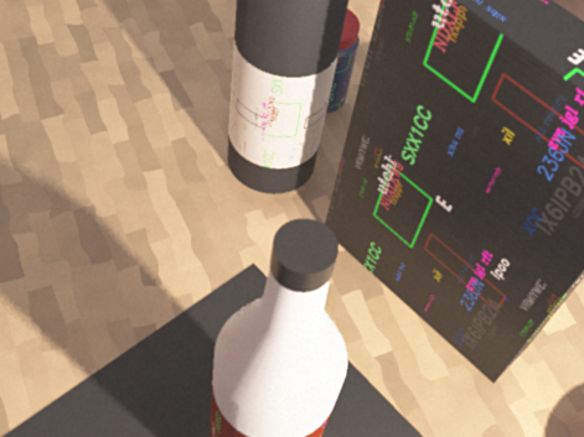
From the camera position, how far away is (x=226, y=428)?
0.459 m

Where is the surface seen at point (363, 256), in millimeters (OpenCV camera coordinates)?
(66, 35, 689)

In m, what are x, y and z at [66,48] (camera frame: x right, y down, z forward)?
(-0.239, -0.180, 0.820)

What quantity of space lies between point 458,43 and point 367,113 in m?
0.118

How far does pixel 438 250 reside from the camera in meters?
0.600

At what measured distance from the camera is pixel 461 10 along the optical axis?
1.486 ft

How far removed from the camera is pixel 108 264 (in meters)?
0.673

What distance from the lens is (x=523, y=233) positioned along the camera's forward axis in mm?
516

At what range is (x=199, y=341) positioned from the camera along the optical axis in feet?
2.095

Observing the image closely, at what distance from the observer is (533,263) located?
0.524 meters

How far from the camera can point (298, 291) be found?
1.136ft
